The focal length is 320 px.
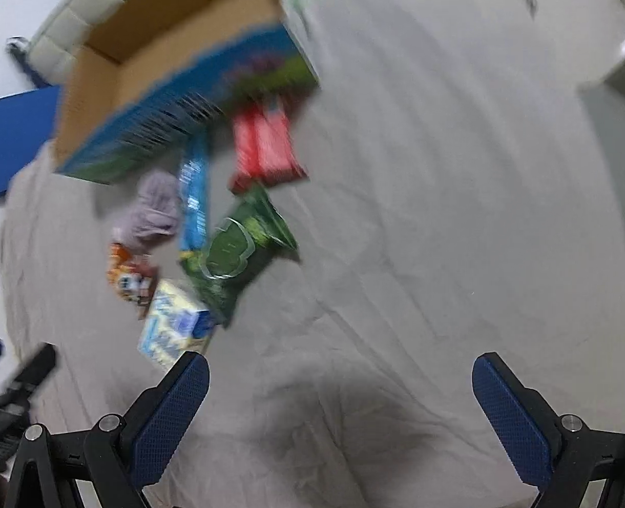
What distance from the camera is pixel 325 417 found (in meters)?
0.274

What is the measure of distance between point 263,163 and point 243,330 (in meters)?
0.162

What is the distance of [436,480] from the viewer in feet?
0.768

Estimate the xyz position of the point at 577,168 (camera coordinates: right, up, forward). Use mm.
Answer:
(249, 84, 213)

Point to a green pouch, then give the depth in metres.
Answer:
(234,248), 0.279 metres

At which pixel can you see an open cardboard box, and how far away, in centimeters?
(188, 49), 34.6 centimeters

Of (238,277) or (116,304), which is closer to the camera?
(238,277)

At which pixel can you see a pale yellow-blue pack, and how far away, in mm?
(174, 321), 288 mm

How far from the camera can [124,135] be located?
0.249 meters

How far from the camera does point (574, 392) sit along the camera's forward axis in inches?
7.91

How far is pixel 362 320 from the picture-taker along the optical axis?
0.881ft

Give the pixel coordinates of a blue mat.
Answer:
(14,136)

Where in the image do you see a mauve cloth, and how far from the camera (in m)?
(155, 205), 0.314 m

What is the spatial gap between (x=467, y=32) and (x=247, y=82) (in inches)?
9.30

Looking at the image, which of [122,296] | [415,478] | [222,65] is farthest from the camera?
[122,296]

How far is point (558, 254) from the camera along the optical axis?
0.217 metres

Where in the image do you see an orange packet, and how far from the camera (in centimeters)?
(128, 275), 32.6 centimeters

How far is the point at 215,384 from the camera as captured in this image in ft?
1.019

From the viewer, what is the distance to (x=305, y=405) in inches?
11.04

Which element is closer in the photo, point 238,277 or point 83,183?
point 238,277

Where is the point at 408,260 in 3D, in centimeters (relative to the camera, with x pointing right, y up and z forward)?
(8.1, -0.6, 25.9)

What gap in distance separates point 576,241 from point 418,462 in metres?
0.258

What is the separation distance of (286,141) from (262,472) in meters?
0.352
